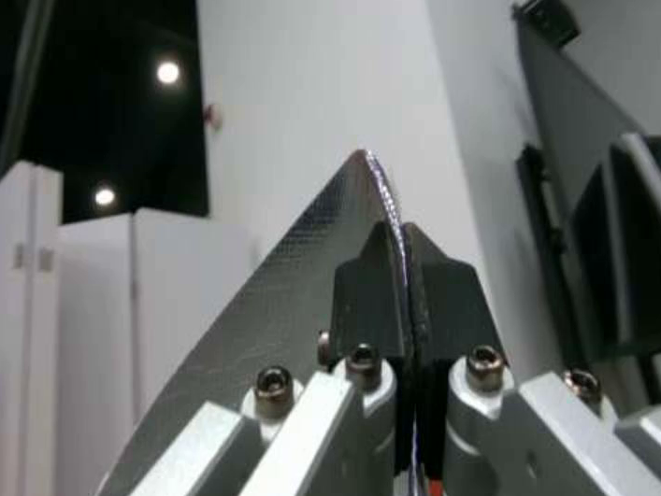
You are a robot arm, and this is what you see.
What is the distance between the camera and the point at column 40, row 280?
1.08 m
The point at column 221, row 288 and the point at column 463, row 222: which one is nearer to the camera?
the point at column 463, row 222
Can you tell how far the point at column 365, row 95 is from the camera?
1.32 m
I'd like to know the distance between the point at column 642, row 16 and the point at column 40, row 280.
3.07 m
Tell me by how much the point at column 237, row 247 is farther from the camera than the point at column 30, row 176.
0.45 m
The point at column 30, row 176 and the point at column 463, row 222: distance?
1.04 m
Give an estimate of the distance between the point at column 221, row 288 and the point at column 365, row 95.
0.65 m
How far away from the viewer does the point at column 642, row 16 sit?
2.51 m
